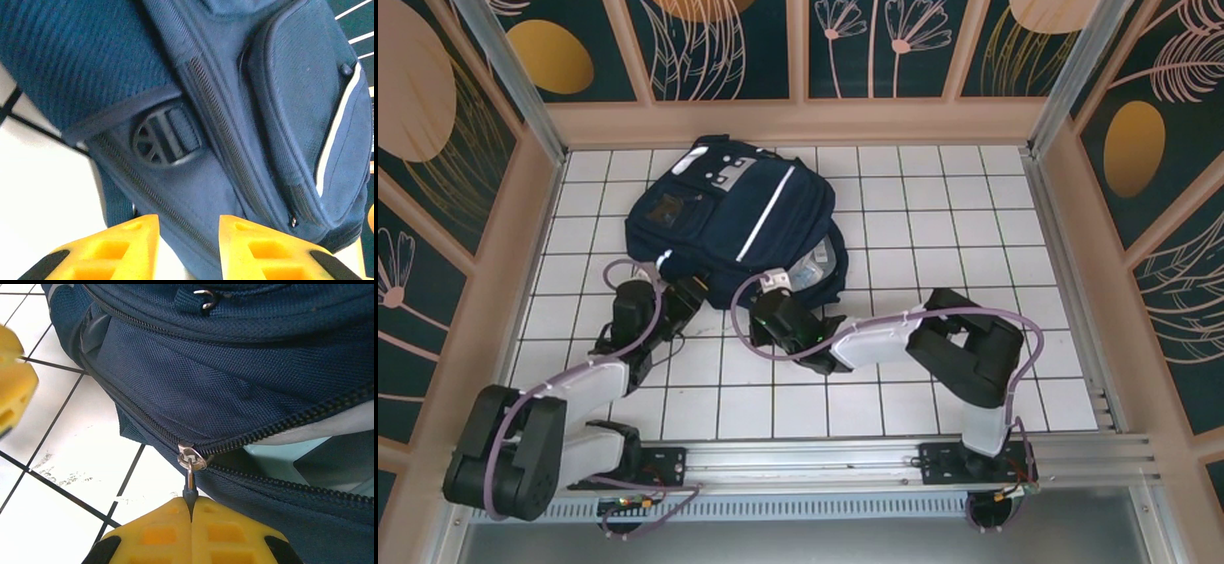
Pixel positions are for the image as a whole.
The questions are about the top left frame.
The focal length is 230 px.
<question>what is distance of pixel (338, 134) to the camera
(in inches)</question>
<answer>8 inches</answer>
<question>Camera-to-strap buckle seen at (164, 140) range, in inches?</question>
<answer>5 inches</answer>
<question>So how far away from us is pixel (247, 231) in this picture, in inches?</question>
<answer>3 inches</answer>
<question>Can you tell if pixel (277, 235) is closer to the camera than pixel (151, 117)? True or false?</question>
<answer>True</answer>
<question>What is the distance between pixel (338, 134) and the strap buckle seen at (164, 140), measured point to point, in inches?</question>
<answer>6 inches</answer>
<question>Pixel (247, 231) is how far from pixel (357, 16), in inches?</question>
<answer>22 inches</answer>
